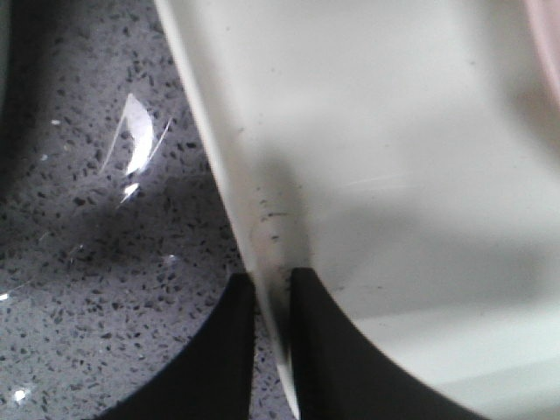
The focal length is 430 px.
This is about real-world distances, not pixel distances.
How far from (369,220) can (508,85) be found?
0.170ft

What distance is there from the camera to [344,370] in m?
0.072

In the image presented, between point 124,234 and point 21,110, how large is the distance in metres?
0.044

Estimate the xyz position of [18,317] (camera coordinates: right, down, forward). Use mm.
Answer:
(-83, 42, 144)

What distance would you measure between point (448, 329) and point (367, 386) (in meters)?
0.077

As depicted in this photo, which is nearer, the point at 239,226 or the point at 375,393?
the point at 375,393

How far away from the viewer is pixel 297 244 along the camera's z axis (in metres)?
0.128

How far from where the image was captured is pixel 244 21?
114 millimetres

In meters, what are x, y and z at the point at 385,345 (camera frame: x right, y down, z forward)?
(0.036, 0.048, 0.135)

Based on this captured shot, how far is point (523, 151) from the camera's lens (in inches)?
4.74

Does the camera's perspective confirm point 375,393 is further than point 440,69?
No

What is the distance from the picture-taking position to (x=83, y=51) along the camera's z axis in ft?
0.392

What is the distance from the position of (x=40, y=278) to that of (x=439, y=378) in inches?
5.13

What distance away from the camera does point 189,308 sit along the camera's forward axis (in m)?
0.134

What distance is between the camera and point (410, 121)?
0.120 metres

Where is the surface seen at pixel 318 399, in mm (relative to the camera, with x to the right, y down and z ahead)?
(9, 38, 79)

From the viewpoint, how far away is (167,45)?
11.8 cm

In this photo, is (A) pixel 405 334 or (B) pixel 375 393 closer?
(B) pixel 375 393

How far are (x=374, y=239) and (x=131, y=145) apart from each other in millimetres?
75

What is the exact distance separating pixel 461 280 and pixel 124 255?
0.333ft

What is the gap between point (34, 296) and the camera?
0.462 feet
